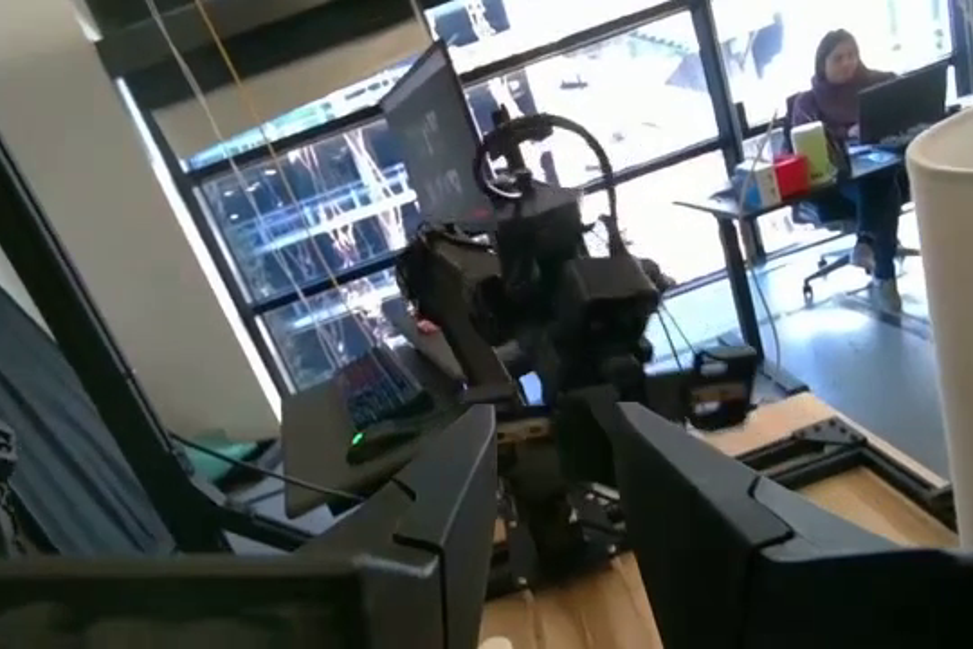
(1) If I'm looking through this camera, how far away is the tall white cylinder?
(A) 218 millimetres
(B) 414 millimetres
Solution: A
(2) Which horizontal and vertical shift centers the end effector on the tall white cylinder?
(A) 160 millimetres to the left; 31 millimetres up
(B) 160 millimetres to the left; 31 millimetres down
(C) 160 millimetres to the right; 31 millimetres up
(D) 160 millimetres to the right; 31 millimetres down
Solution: C
